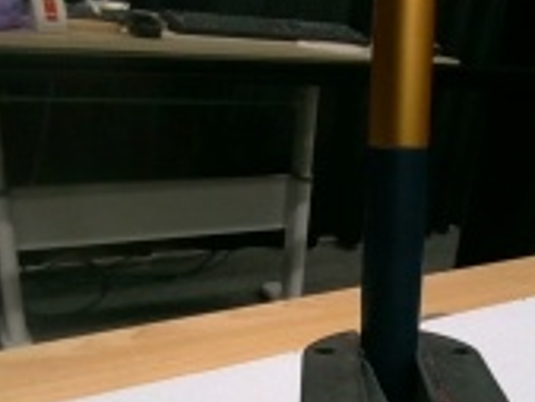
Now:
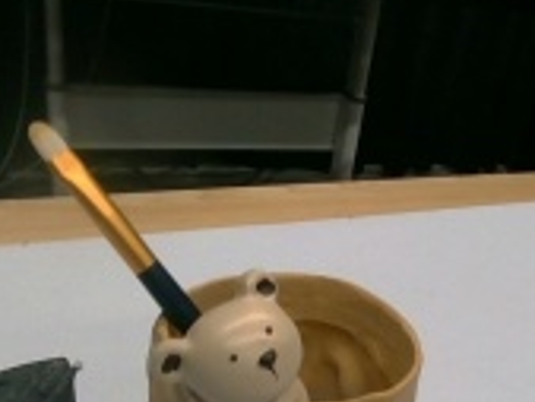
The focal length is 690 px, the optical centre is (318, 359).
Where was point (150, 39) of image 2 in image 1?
[92, 137]
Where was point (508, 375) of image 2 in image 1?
out of view
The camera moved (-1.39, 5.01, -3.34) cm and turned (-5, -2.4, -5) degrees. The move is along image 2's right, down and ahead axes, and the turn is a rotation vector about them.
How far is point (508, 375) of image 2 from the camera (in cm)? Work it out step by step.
In image 1: out of view, so can't triangulate
Estimated depth ≈ 33.4 cm
